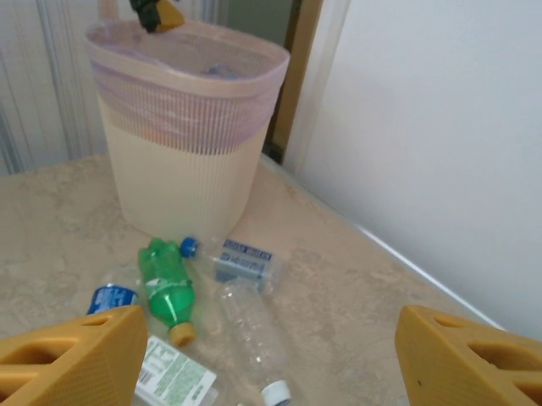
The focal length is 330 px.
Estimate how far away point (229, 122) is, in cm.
41.5
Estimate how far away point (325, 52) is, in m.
0.719
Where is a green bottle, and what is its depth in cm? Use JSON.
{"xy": [168, 285], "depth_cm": 43.4}
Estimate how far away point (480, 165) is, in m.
0.568
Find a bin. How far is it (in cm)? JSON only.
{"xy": [189, 92], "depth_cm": 38.1}
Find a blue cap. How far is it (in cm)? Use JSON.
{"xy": [189, 245], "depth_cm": 52.0}
